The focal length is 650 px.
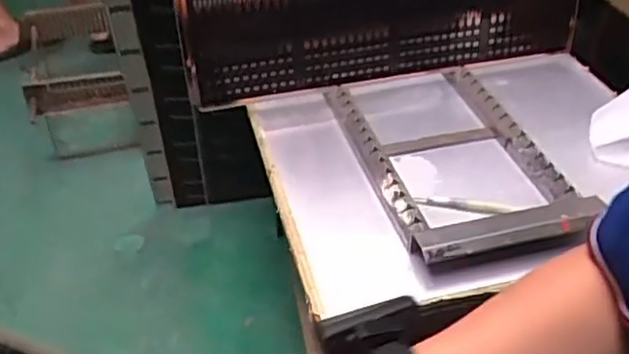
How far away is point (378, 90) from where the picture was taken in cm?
86.0

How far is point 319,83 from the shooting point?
83.5cm

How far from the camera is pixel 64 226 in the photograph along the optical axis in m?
1.364

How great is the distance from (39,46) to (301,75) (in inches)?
45.29

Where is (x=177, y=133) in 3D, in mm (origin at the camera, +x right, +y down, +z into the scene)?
(-268, -86, 1275)

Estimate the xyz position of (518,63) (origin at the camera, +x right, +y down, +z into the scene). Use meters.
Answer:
(0.284, -0.157, 0.907)

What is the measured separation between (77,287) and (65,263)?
0.083 metres

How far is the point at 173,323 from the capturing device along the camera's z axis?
4.058 ft

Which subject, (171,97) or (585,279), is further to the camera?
(171,97)

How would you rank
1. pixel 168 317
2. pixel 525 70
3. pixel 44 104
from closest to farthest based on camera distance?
pixel 525 70, pixel 168 317, pixel 44 104

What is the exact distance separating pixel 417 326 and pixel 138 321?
35.25 inches

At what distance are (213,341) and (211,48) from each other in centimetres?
59.0

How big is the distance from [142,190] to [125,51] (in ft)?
1.564

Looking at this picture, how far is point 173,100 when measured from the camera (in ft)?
3.915

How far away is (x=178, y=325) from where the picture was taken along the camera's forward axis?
1.236m

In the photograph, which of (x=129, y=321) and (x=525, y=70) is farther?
(x=129, y=321)

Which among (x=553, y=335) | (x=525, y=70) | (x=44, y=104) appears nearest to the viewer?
(x=553, y=335)

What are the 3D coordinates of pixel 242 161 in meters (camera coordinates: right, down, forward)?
(-0.154, -0.034, 1.397)

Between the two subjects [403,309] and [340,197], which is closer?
[403,309]

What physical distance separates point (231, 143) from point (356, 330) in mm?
956

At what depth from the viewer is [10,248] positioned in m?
1.278

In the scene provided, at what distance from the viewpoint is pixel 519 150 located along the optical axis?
2.453ft

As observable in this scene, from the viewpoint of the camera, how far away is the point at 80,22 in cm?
171.0
